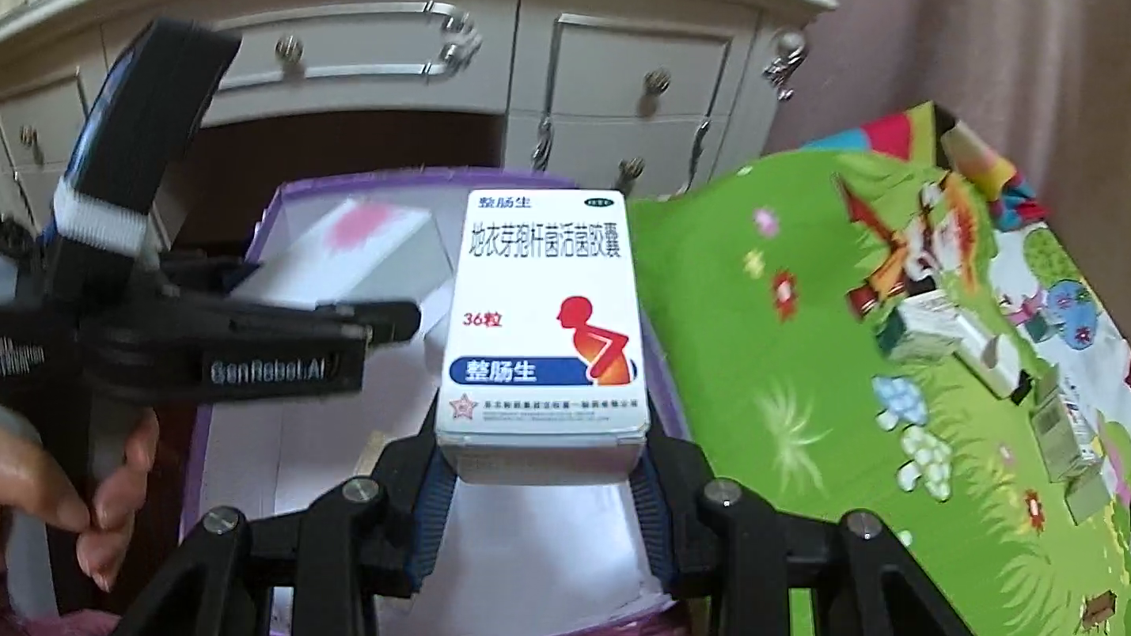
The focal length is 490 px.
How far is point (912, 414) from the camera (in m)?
0.24
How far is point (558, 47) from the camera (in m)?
0.43
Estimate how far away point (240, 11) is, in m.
0.35
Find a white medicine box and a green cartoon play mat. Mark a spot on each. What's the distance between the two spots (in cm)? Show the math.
White medicine box: pixel (545, 325), depth ≈ 10.2 cm
Green cartoon play mat: pixel (814, 333), depth ≈ 28.2 cm
Offset across the image ≈ 18.0 cm
Depth offset = 28.2 - 10.2 = 18.0 cm
Total distance = √(offset across the image² + depth offset²) = √(18.0² + 18.0²) = 25.5 cm
